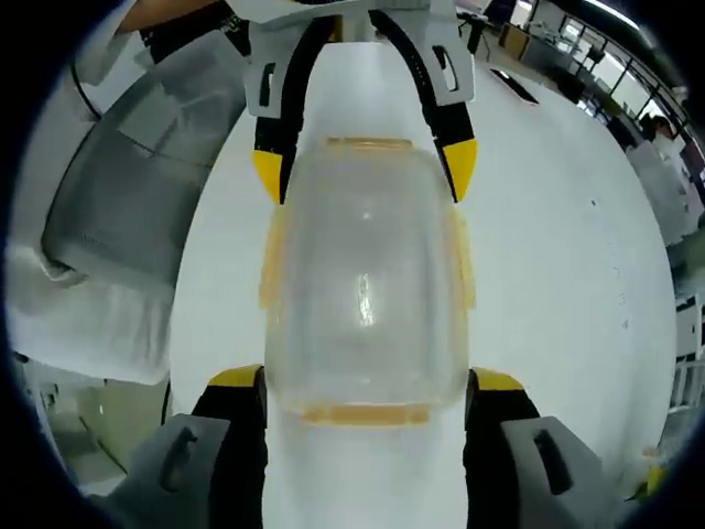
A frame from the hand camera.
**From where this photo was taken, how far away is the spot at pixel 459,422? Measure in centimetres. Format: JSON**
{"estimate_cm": 15.3}

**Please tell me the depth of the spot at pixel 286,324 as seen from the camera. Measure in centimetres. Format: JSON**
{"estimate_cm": 15.8}

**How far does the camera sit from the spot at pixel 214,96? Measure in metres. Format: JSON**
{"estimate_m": 0.249}

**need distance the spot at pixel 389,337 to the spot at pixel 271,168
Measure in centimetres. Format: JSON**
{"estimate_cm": 13.6}

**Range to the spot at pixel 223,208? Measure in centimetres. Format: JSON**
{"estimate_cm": 21.7}

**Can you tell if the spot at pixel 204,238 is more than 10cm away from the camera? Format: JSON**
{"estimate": true}

